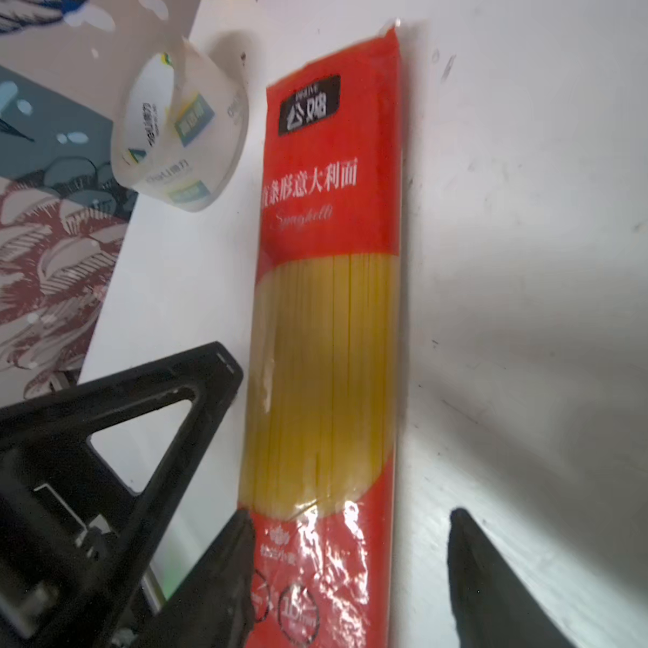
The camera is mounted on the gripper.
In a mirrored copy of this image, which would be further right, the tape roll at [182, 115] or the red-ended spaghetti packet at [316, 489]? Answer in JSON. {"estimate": "the tape roll"}
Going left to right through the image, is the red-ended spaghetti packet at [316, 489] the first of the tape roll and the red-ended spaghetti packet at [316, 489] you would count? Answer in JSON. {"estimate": "no"}
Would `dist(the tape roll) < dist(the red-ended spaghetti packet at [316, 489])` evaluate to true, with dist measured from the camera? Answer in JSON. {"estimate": "no"}
